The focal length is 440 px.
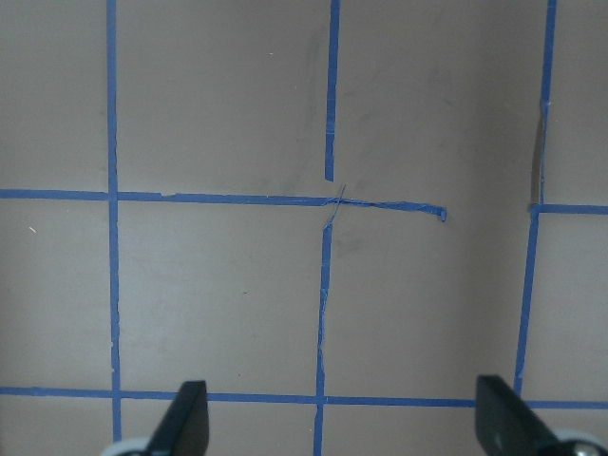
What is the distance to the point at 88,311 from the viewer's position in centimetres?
51.8

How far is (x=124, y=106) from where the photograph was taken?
489 millimetres

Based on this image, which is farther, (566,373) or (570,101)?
(566,373)

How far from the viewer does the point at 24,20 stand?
47.7cm

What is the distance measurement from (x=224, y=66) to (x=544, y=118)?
36.0 cm

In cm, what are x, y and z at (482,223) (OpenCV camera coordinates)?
(20.3, -0.7, 50.7)

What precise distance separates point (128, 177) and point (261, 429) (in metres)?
0.34

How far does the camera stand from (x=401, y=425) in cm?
53.7

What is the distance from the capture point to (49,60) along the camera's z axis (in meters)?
0.48

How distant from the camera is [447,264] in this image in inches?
20.17

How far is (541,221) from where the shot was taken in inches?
19.93

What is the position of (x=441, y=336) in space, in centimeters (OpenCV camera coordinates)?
(16.1, 12.7, 52.3)

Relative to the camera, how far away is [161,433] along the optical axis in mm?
113

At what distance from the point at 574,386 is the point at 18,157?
0.70 meters

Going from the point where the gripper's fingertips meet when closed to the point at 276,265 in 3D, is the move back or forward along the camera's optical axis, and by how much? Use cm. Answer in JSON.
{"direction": "forward", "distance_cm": 35.1}

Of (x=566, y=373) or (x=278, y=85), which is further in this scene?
(x=566, y=373)

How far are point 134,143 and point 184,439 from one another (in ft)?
1.43

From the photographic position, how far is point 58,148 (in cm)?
49.4

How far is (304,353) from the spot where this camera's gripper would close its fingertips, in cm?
37.6

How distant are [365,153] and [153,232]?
0.26m

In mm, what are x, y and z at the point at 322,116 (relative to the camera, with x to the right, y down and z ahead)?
(19, -126, 491)

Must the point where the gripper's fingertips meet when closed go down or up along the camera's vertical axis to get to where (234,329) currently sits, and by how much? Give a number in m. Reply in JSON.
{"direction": "down", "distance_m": 0.060}

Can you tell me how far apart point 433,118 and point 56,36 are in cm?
42.4

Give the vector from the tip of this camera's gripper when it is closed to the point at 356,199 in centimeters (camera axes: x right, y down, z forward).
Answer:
(4.6, -9.2, 34.2)
